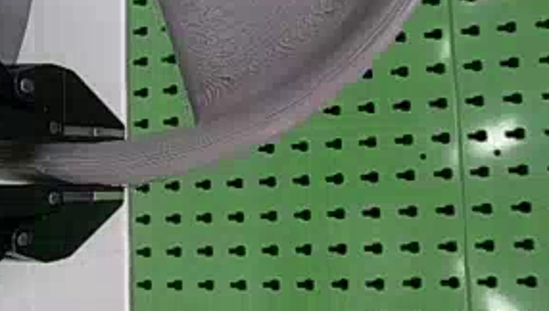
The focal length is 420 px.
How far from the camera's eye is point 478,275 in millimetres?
547

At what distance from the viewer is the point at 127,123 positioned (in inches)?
26.20

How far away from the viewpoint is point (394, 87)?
23.20 inches

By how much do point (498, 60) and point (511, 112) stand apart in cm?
7.5

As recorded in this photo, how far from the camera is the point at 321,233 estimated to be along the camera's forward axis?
1.945 ft

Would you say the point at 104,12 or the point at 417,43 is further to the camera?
the point at 104,12

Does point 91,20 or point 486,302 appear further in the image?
point 91,20

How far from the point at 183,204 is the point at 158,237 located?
0.210 ft

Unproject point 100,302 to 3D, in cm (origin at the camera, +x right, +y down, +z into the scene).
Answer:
(-24.7, 20.9, 59.2)

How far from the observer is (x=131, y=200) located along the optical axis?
654 millimetres

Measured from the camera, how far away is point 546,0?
0.558 meters

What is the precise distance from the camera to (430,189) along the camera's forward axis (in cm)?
56.8

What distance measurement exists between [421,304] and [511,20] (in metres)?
0.414

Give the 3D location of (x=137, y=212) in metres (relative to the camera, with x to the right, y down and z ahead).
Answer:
(-0.213, 0.088, 0.650)

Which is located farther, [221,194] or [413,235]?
[221,194]

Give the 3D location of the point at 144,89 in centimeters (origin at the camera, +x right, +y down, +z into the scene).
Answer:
(-20.5, -10.5, 66.7)

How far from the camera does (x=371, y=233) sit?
1.899ft

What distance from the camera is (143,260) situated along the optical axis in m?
0.642

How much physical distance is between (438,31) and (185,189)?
43.9 cm

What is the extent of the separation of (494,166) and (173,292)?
19.63 inches

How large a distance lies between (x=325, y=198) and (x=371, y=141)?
10.7 centimetres
